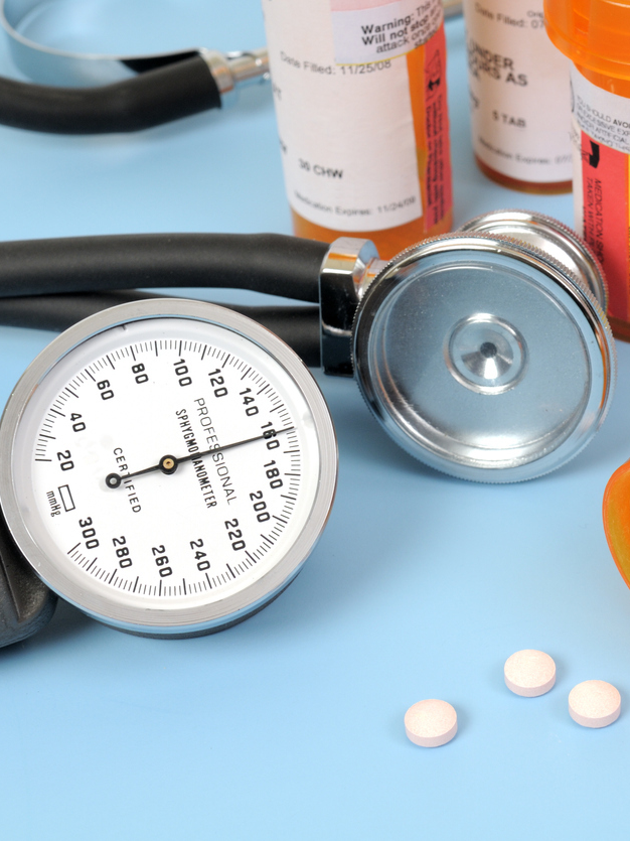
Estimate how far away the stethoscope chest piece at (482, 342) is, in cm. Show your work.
Opposite edges: (352, 357), (614, 357)
True size: about 4.2 cm
Size in the image = 614 - 352 = 262 px
Focal length: about 2730 px
Depth = focal length * true size / size in the image = 2730 * 4.2 / 262 = 43.8 cm
